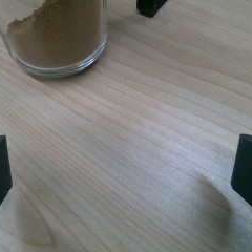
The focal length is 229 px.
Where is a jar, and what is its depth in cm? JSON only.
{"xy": [57, 32], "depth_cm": 14.0}
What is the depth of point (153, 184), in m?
0.125
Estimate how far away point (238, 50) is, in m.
0.179
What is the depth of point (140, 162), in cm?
13.1
